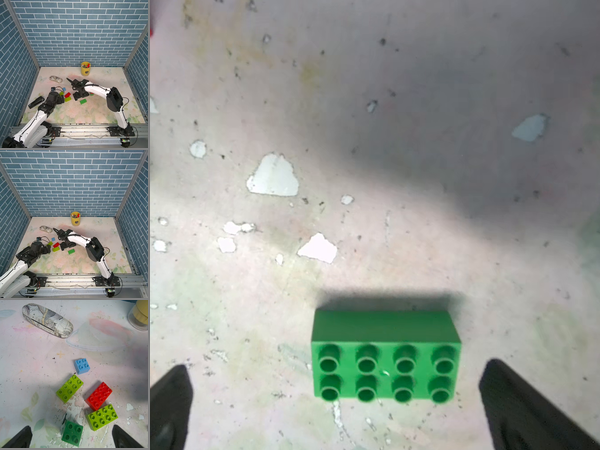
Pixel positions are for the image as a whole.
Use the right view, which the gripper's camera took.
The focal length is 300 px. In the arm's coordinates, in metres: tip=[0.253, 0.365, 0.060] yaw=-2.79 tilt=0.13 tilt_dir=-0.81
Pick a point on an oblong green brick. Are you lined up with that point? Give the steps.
Oblong green brick: at (386, 373)
Spot straight below the gripper: (337, 283)
Offset right in the picture: about 0.023 m
Offset up in the picture: about -0.029 m
Picture right, in the arm's axes = (cos(yaw), sin(yaw)) = (cos(-2.79), sin(-2.79)) = (-0.939, -0.344)
Picture up, in the arm's axes = (-sin(yaw), cos(yaw)) = (0.344, -0.939)
Move = offset right * picture right + offset up * picture up = 0.023 * (-0.939, -0.344) + (-0.029) * (0.344, -0.939) = (-0.032, 0.019) m
New position = tip + move = (0.253, 0.365) + (-0.032, 0.019) = (0.221, 0.384) m
Distance to move = sqrt((-0.032)^2 + 0.019^2) = 0.037 m
Lined up (within 0.02 m)? 0.037 >= 0.02, so no
